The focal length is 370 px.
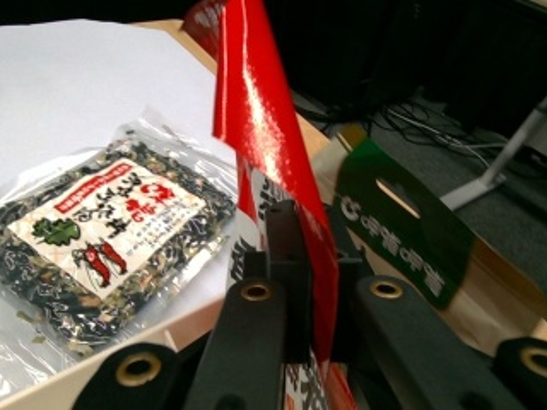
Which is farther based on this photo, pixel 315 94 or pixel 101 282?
pixel 315 94

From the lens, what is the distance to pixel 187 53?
55.9 cm

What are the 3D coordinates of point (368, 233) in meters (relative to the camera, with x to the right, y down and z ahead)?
(0.041, 0.012, 0.163)

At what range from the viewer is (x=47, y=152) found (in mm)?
364

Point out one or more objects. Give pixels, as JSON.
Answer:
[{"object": "red packet", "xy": [267, 128]}]

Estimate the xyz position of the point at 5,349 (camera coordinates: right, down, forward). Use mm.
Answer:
(-173, 94, 235)

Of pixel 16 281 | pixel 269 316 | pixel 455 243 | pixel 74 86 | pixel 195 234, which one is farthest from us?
pixel 74 86

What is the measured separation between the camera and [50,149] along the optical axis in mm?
368

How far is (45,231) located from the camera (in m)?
0.282

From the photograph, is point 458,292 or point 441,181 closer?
point 458,292

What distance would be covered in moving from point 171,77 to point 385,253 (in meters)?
0.439

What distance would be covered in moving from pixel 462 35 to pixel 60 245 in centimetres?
206.4

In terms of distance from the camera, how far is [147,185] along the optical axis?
33.6 cm

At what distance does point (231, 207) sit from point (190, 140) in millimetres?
114

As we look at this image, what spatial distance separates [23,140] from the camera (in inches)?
14.50

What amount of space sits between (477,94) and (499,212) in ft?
2.239

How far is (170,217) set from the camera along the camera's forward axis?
0.316 metres

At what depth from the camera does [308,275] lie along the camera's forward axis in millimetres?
76
